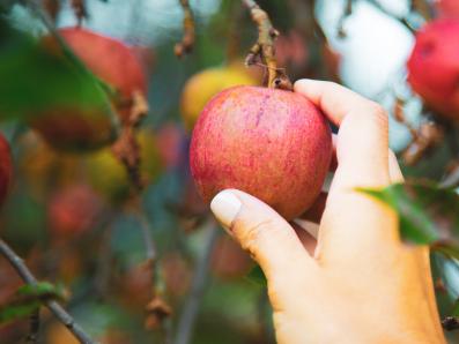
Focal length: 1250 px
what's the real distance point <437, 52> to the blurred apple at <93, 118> 25.7 centimetres
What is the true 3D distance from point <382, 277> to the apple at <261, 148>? 8.7 centimetres
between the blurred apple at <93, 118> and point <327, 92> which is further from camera The blurred apple at <93, 118>
